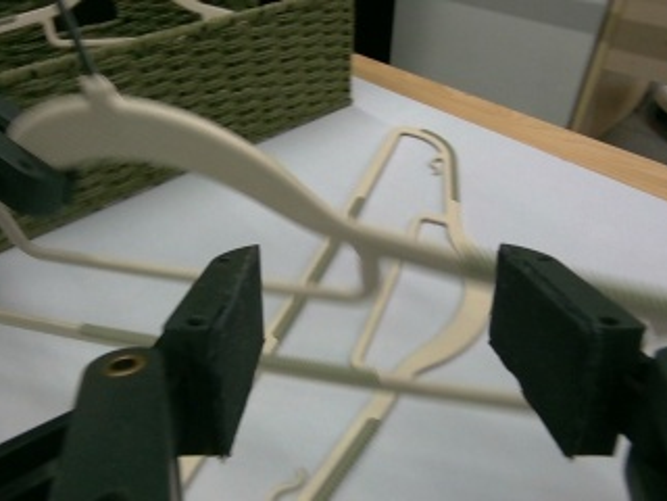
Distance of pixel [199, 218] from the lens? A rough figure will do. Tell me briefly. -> In camera coordinates, pixel [199, 218] has a depth of 37 centimetres.
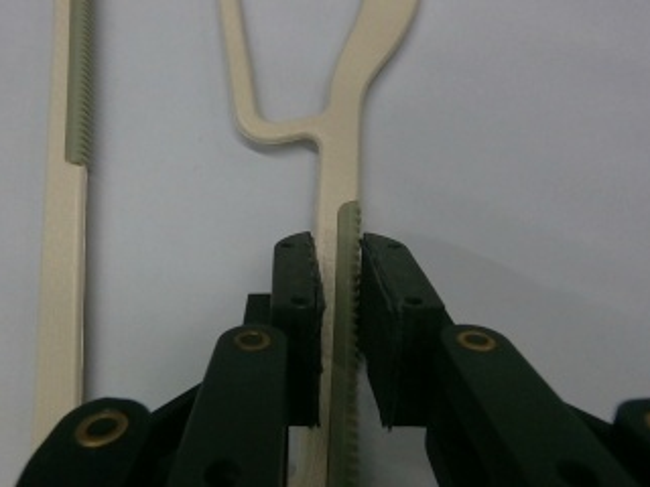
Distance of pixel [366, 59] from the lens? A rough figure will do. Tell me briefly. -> In camera coordinates, pixel [366, 59] has a depth of 13 centimetres.
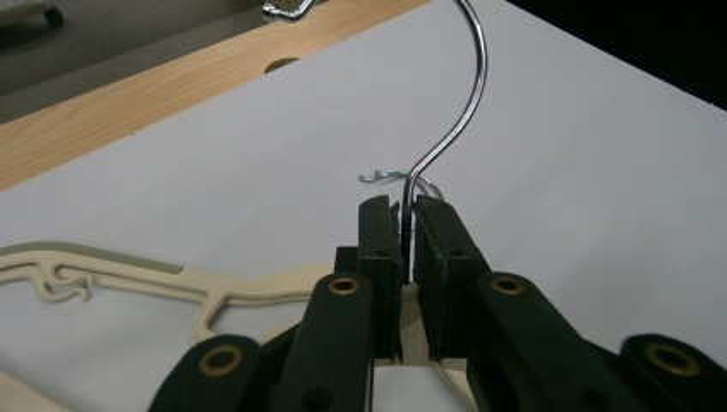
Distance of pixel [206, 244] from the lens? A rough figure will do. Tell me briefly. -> In camera coordinates, pixel [206, 244] has a depth of 22 centimetres.
